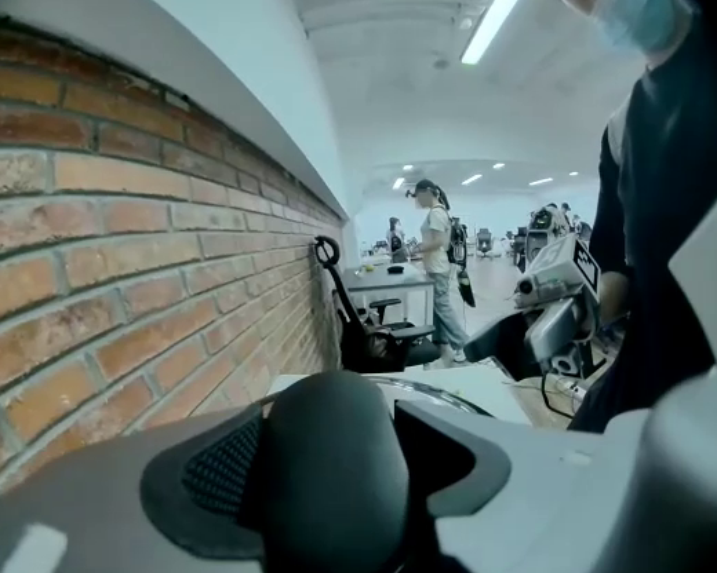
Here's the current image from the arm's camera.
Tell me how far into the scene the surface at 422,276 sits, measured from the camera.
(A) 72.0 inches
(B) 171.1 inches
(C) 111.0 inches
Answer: A
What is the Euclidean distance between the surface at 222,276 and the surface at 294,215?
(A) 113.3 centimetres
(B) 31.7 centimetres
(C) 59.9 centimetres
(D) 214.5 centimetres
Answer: C
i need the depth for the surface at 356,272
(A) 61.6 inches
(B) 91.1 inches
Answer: B
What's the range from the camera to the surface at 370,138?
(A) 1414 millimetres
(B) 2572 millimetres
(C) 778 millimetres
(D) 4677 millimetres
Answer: B
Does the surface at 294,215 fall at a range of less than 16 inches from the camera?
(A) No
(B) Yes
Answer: A
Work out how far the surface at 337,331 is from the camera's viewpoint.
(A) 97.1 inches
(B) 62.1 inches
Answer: B
